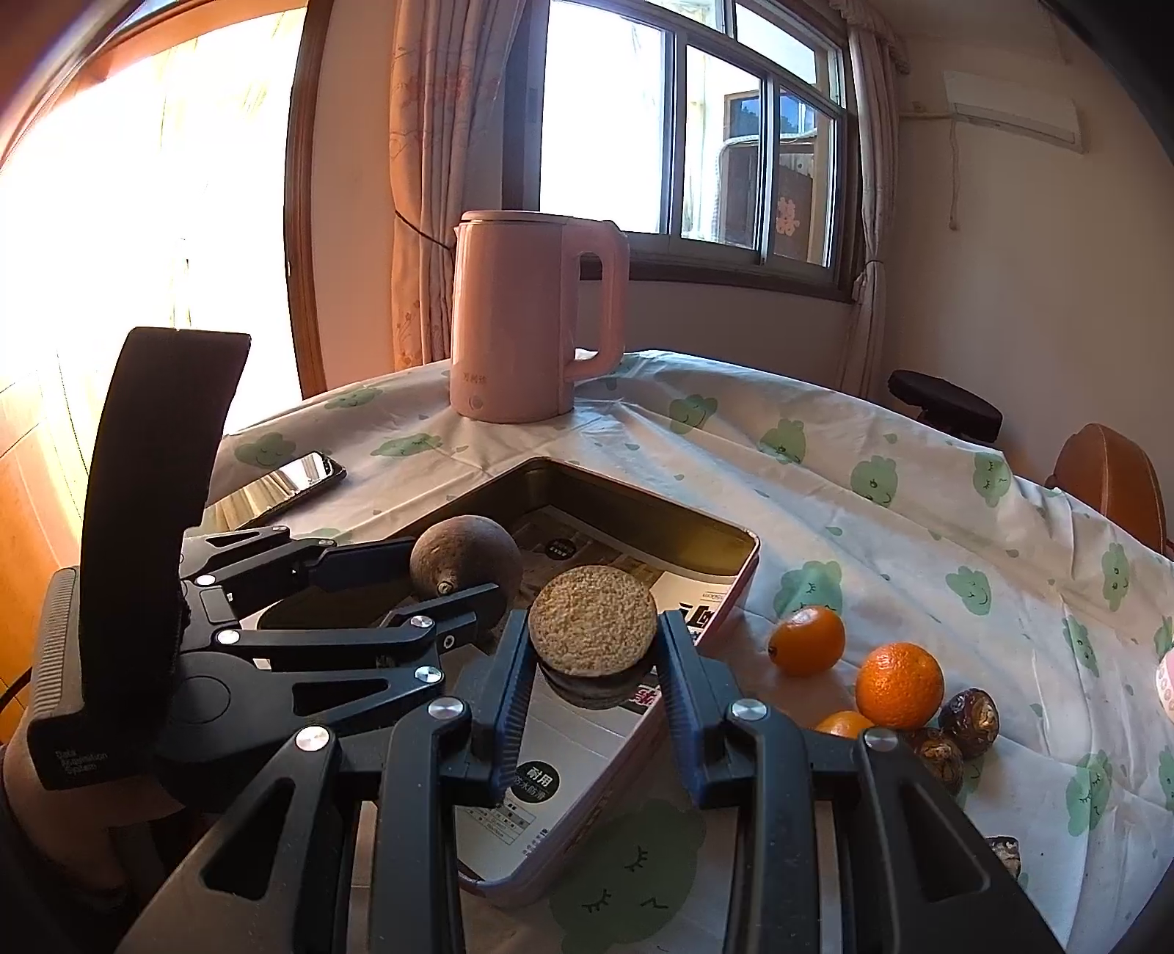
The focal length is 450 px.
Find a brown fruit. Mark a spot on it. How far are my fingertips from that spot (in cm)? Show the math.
Where the fingertips would meet: pixel (595, 629), depth ≈ 12.9 cm
Brown fruit: pixel (466, 558), depth ≈ 17.3 cm
Forward = object depth - fingertip depth = 17.3 - 12.9 = 4.4 cm
Right of the fingertips ≈ -5.1 cm
Down from the fingertips ≈ -1.5 cm
Straight-line distance = sqrt(forward^2 + right^2 + down^2) = sqrt(4.4^2 + (-5.1)^2 + (-1.5)^2) = 6.9 cm
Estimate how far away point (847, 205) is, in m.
1.600
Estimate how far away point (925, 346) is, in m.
1.793
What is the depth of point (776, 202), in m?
1.428
